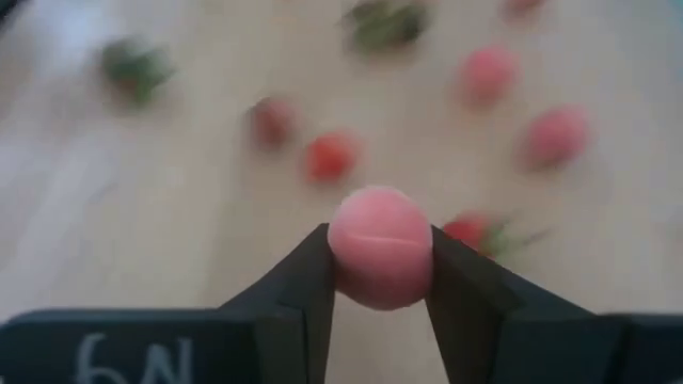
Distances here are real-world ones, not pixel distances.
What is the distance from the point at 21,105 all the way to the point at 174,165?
0.104m

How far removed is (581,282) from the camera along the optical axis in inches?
6.73

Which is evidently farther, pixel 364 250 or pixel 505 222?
pixel 505 222

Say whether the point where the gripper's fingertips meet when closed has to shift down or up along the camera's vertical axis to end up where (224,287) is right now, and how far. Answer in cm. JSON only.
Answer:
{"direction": "down", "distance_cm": 2.5}

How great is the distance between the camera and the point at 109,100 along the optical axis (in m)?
0.207

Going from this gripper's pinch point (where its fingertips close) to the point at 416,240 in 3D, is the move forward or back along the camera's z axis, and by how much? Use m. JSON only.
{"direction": "back", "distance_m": 0.022}

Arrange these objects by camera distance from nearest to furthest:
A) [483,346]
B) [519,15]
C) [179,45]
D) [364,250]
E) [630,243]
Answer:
[483,346] < [364,250] < [630,243] < [179,45] < [519,15]

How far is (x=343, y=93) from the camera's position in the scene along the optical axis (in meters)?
0.225

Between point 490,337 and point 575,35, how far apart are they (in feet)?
1.026

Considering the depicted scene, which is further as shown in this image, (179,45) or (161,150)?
(179,45)

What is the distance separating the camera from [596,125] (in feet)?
0.749

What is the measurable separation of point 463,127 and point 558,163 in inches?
2.25

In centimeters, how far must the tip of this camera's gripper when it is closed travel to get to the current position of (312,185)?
8.6

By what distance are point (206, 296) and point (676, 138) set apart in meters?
0.303

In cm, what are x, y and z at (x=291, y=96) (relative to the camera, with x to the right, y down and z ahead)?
(-3.1, -6.1, 22.0)

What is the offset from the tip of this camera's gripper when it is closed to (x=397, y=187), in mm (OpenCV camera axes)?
(21, -21, 82)

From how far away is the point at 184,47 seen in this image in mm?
236

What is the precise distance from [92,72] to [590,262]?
1.022 feet

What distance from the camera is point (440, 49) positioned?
0.838ft

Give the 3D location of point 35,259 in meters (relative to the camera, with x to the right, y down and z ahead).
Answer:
(-0.140, 0.031, 0.157)

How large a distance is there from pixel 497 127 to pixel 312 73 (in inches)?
4.97

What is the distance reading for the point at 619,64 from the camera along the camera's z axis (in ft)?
0.865

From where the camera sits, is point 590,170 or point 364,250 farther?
point 590,170

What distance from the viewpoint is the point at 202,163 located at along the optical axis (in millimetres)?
189

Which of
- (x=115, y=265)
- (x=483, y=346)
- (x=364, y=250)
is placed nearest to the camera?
(x=483, y=346)

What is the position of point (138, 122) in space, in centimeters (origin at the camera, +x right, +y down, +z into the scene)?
(-11.8, -4.1, 20.0)

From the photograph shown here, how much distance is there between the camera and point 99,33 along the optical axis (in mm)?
237
